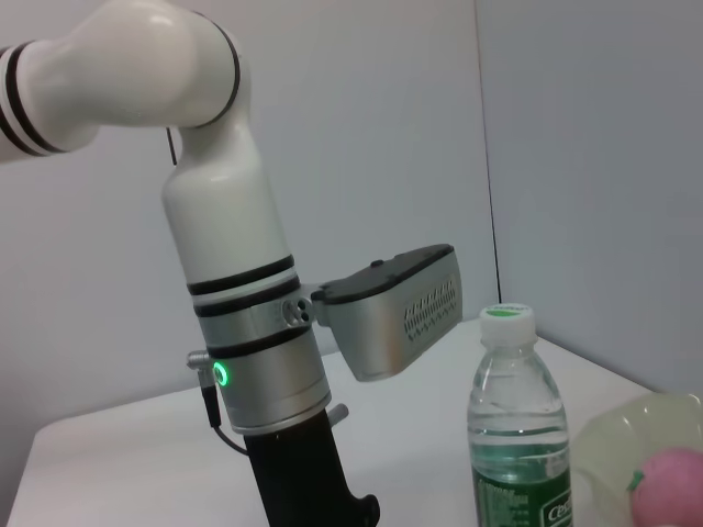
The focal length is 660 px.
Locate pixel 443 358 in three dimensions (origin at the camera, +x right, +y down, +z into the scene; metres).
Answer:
(0.105, 0.116, 0.821)

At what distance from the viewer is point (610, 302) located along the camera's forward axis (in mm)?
708

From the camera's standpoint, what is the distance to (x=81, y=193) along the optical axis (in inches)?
29.69

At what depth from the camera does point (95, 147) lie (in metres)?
0.749

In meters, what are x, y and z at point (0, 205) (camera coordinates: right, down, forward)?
(-0.388, -0.064, 0.730)

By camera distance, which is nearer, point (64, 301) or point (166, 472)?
point (166, 472)

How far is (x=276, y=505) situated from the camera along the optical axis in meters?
0.362

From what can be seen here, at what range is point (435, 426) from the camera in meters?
0.651

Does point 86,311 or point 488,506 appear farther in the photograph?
point 86,311

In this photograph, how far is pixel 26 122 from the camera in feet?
1.105

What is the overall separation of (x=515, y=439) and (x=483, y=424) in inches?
0.81

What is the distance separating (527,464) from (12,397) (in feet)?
2.046

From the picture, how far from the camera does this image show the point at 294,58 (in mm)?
797

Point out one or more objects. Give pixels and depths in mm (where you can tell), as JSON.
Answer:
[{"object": "pink peach", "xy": [670, 488], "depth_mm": 426}, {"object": "clear bottle", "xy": [516, 440]}]

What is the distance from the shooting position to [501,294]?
951mm

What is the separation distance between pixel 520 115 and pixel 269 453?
0.581 metres

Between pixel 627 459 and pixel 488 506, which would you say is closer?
pixel 488 506

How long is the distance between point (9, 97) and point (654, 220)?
0.529 metres
